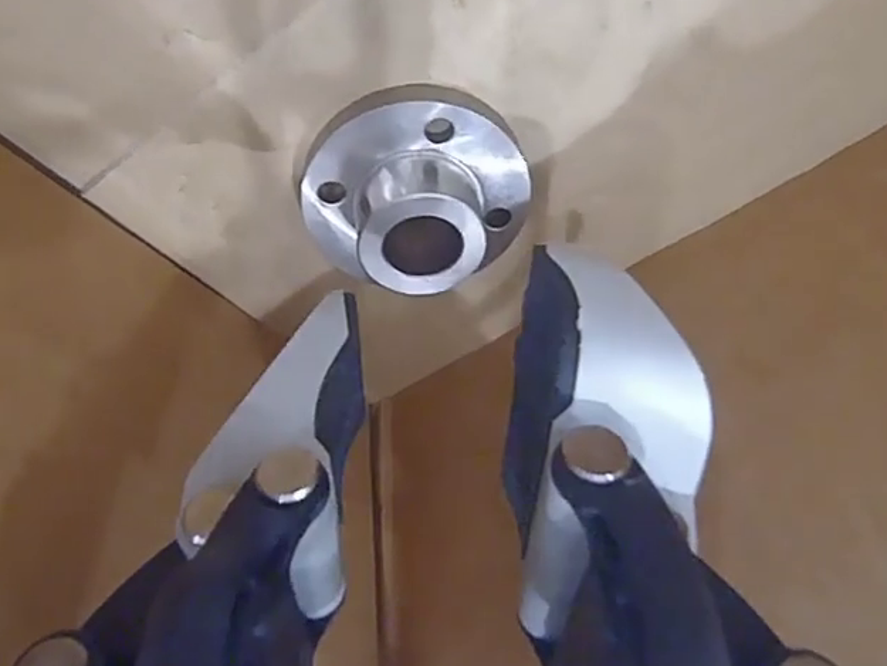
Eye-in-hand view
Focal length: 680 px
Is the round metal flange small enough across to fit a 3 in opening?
yes

